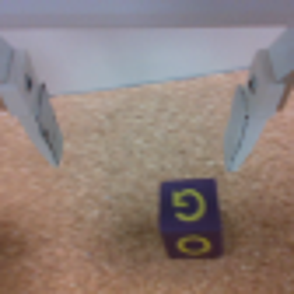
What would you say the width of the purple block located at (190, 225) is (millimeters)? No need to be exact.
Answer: 31 millimetres.
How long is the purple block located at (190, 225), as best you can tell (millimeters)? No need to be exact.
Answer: 45 millimetres.
